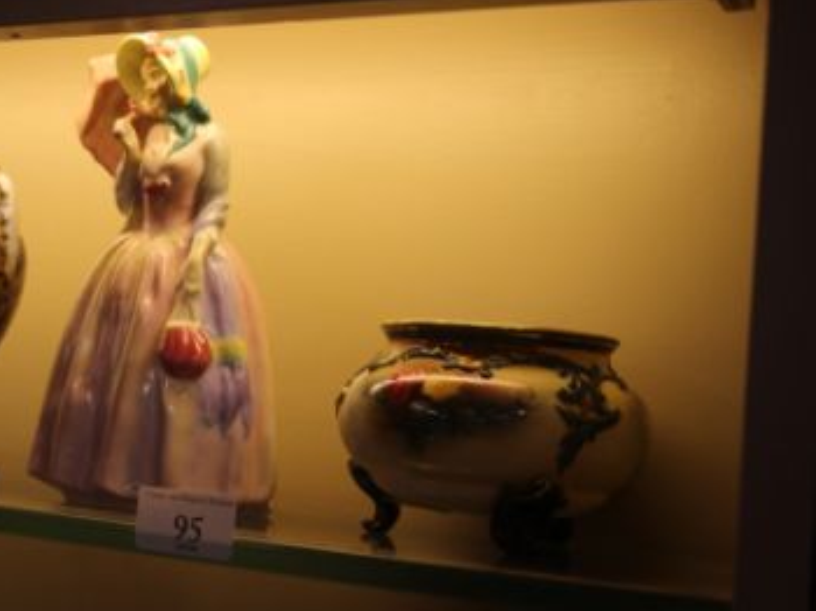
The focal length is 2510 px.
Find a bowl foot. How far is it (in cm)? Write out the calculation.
Position in the image: (378, 502)
Edges: (353, 460), (388, 530)
Span in the image = sqrt((388 - 353)^2 + (530 - 460)^2) = 78 px
True span ≈ 3.1 cm
Distance = focal length * true span / span in the image = 2510 * 3.1 / 78 = 99.8 cm
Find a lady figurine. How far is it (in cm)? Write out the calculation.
Position in the image: (162, 304)
Edges: (152, 33), (162, 486)
Span in the image = sqrt((162 - 152)^2 + (486 - 33)^2) = 453 px
True span ≈ 18.5 cm
Distance = focal length * true span / span in the image = 2510 * 18.5 / 453 = 102.5 cm
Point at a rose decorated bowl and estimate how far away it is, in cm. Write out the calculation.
Position in the image: (490, 427)
Edges: (336, 413), (644, 439)
Span in the image = sqrt((644 - 336)^2 + (439 - 413)^2) = 309 px
True span ≈ 11.6 cm
Distance = focal length * true span / span in the image = 2510 * 11.6 / 309 = 94.2 cm
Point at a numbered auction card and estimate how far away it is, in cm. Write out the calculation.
Position in the image: (185, 523)
Edges: (138, 514), (231, 532)
Span in the image = sqrt((231 - 138)^2 + (532 - 514)^2) = 95 px
True span ≈ 3.6 cm
Distance = focal length * true span / span in the image = 2510 * 3.6 / 95 = 95.1 cm
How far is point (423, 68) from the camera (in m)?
1.112
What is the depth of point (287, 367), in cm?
112.7
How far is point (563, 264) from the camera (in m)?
1.064
